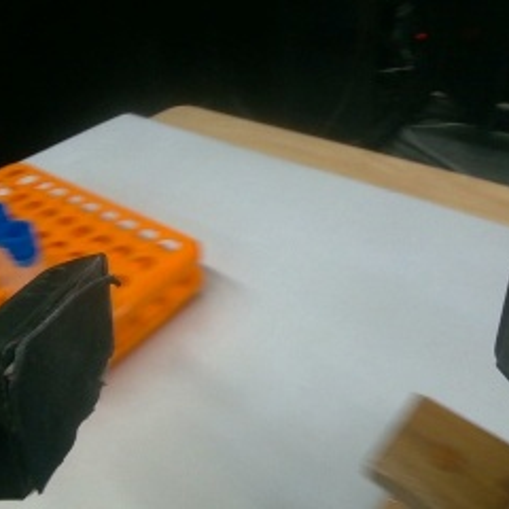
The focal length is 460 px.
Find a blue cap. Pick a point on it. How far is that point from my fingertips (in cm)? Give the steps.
Where the fingertips would meet: at (293, 280), depth ≈ 11.2 cm
Blue cap: at (15, 238), depth ≈ 21.4 cm
Forward = object depth - fingertip depth = 21.4 - 11.2 = 10.2 cm
Right of the fingertips ≈ -12.1 cm
Down from the fingertips ≈ -1.3 cm
Total distance = √(forward² + right² + down²) = √(10.2² + (-12.1)² + (-1.3)²) = 15.9 cm
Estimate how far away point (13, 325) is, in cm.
6.5
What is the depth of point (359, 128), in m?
1.58
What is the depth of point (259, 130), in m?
0.60
